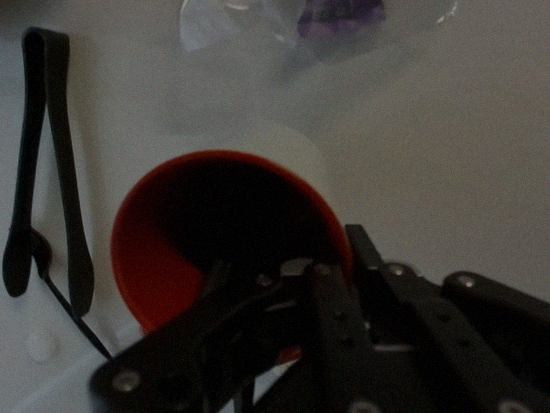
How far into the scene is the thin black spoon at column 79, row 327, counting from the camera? 14.0 inches
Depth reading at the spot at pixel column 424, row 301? 4.2 inches
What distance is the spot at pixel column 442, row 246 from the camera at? 10.1 inches
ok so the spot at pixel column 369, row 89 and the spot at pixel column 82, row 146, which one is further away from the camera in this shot The spot at pixel column 82, row 146
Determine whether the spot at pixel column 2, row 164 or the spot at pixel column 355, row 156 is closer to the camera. The spot at pixel column 355, row 156
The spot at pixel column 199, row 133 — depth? 11.5 inches
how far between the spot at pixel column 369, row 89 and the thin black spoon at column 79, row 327 11.9 inches
